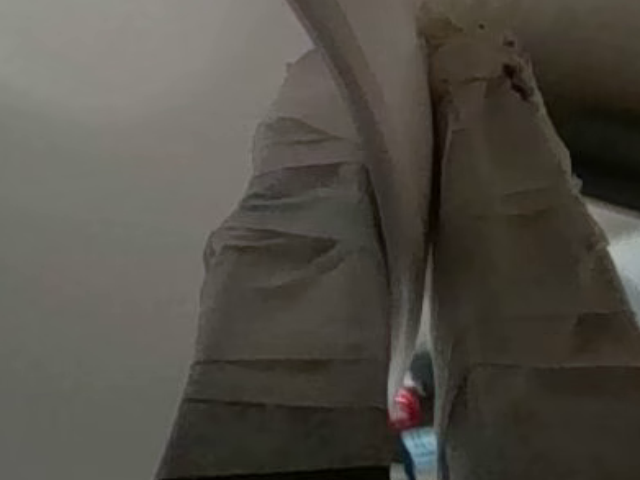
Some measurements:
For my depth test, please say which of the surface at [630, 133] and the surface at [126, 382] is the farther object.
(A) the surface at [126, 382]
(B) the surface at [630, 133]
(B)
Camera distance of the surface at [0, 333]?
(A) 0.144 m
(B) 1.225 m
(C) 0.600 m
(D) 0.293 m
(A)
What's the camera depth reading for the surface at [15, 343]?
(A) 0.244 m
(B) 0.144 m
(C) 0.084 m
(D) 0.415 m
(B)
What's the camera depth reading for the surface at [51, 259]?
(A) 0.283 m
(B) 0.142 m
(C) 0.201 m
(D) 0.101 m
(B)
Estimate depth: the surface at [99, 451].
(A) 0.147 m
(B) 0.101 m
(A)
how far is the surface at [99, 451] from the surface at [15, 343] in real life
0.019 m.
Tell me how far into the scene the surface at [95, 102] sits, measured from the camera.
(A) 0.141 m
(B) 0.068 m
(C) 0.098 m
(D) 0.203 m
(A)
